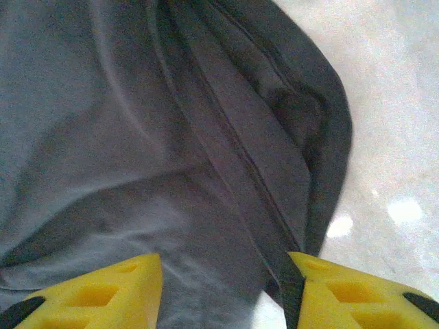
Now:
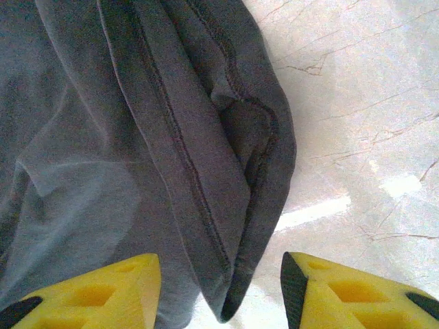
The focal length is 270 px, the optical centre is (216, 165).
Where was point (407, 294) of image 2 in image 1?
on the gripper
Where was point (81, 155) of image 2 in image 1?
[120, 171]
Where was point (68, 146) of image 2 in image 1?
[107, 162]
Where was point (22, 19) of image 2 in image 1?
[79, 44]
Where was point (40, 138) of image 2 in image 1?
[80, 153]
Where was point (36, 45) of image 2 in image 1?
[87, 67]
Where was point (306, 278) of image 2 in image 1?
on the gripper
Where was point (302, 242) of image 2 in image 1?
hidden
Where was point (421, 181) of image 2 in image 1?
out of view
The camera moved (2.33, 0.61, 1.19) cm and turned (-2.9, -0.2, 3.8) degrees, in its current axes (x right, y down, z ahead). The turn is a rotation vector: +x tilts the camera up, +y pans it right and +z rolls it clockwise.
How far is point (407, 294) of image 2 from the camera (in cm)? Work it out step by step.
Same point in image 1: it moves with the camera, so can't triangulate
Depth ≈ 6.2 cm
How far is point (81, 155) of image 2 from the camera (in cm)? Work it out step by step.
Same point in image 1: (120, 171)
Lens distortion: small
With the camera's turn undone = (120, 171) rotated by (2.9, 0.2, -3.8) degrees = (121, 164)
Disparity in x = 121 - 81 = 40 px
Pixels from centre = 121 - 216 = -95 px
Depth = (focal length · move right - pixels from centre · move ahead) / disparity = (270 · 2.33 - (-95) · 1.19) / 40 = (629.1 - (-113.05)) / 40 = 742.15 / 40 = 18.6 cm
